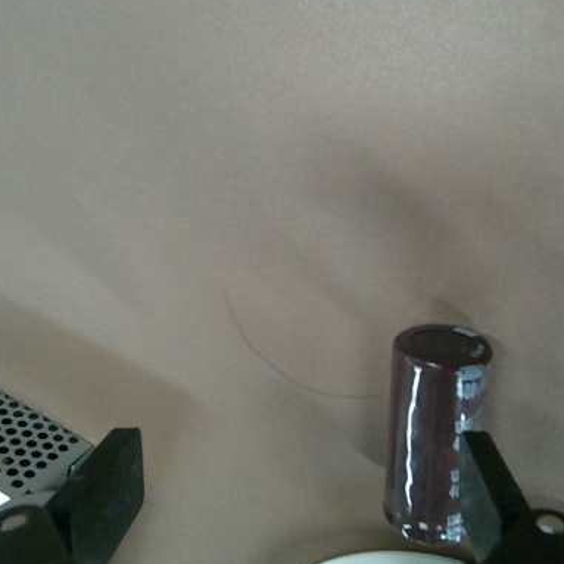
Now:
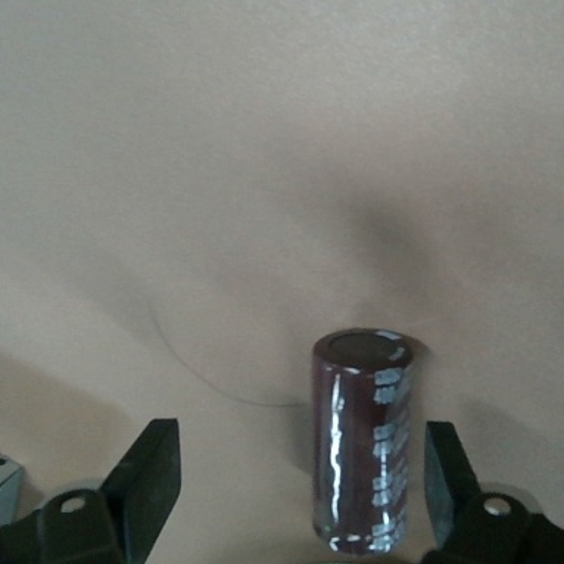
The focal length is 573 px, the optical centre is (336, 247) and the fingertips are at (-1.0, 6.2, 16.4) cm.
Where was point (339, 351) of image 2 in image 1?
[420, 345]
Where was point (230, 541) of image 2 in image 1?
[296, 524]
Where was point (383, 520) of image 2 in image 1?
[457, 512]
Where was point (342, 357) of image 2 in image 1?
[423, 351]
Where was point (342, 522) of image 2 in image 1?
[415, 510]
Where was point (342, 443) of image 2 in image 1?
[421, 435]
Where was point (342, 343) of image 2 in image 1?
[422, 338]
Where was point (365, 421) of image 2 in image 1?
[447, 415]
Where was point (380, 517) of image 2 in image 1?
[455, 509]
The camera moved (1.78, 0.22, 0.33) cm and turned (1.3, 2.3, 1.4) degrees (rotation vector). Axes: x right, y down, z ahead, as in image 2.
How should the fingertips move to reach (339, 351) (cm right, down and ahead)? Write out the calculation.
In image 1: (420, 345)
Lens distortion: small
Corrected for the turn = (420, 345) rotated by (-1.3, -2.3, -1.4) degrees = (399, 356)
Parallax in x = 399 - 339 = 60 px
Pixels from centre = 399 - 336 = 63 px
Depth = (focal length × move right - pixels from centre × move ahead) / parallax = (573 × 1.78 - 63 × 0.33) / 60 = (1019.94 - 20.79) / 60 = 999.15 / 60 = 16.7 cm
Right of the camera = (x - centre x) × depth / focal length = (339 - 336) × 16.7 / 573 = 0.1 cm
Down from the camera = (y - centre y) × depth / focal length = (351 - 247) × 16.7 / 573 = 3.0 cm
From the fingertips = (right, down, depth) - fingertips = (0.1, 3.0, 16.7) - (-1.0, 6.2, 16.4) = (1.1, -3.2, 0.3) cm
Would closing now pinch that exact spot? no
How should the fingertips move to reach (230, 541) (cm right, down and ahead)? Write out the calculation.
In image 1: (296, 524)
Lens distortion: small
Corrected for the turn = (296, 524) rotated by (-1.3, -2.3, -1.4) degrees = (279, 542)
Parallax in x = 279 - 230 = 49 px
Pixels from centre = 279 - 336 = -57 px
Depth = (focal length × move right - pixels from centre × move ahead) / parallax = (573 × 1.78 - (-57) × 0.33) / 49 = (1019.94 - (-18.81)) / 49 = 1038.75 / 49 = 21.2 cm
Right of the camera = (x - centre x) × depth / focal length = (230 - 336) × 21.2 / 573 = -3.9 cm
Down from the camera = (y - centre y) × depth / focal length = (541 - 247) × 21.2 / 573 = 10.9 cm
From the fingertips = (right, down, depth) - fingertips = (-3.9, 10.9, 21.2) - (-1.0, 6.2, 16.4) = (-2.9, 4.7, 4.8) cm
Would closing now pinch that exact spot? no
